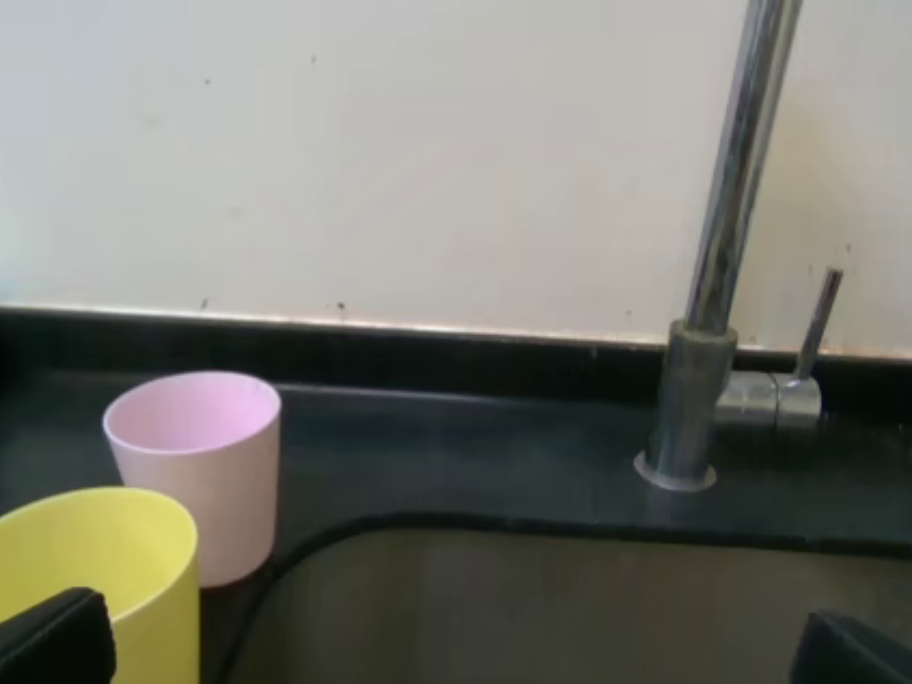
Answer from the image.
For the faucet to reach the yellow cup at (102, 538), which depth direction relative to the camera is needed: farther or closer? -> closer
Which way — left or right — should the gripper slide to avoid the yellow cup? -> right
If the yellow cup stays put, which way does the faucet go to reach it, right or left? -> left
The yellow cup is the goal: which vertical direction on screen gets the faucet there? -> down
